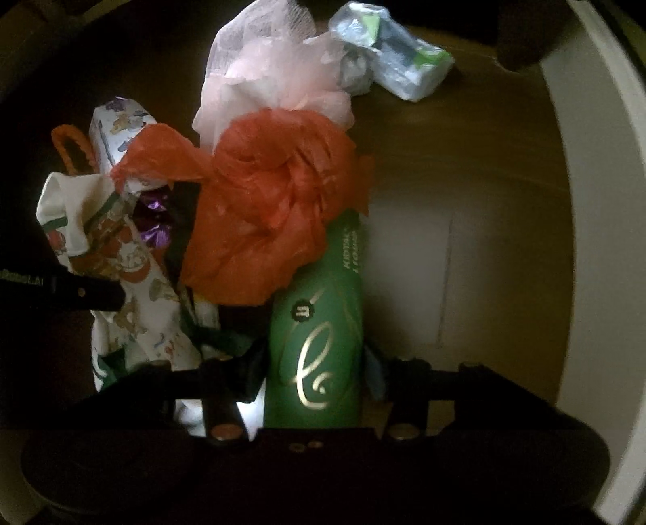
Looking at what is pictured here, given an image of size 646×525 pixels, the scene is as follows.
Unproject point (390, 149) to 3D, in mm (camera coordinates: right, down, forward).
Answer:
(52, -87, 196)

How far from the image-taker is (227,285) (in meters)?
0.117

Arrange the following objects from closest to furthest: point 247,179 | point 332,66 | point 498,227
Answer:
point 247,179 < point 332,66 < point 498,227

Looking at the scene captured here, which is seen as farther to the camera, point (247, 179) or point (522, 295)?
point (522, 295)

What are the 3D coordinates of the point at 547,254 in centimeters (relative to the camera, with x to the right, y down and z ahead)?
(16.8, -1.4, 17.2)

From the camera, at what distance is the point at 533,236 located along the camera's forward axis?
175mm

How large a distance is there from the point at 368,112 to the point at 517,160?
12.0 centimetres

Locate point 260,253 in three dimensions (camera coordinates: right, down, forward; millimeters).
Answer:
(-20, -7, 109)

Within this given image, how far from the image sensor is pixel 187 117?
212 mm

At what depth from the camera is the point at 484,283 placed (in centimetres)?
18.0

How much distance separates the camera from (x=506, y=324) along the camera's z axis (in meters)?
0.174

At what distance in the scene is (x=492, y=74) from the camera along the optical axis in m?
0.184

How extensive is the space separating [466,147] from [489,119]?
1.50 inches

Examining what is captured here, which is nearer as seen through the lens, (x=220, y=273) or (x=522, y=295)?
(x=220, y=273)

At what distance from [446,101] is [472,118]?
2.3 centimetres

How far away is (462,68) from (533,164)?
100 millimetres

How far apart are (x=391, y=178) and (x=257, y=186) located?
11.9 cm

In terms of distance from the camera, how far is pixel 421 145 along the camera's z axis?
19.2 cm

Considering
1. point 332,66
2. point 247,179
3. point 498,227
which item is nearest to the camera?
point 247,179

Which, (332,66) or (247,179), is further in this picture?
(332,66)

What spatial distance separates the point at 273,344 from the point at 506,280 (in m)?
0.160

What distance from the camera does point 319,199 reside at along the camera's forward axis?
10.8cm

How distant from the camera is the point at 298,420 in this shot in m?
0.104
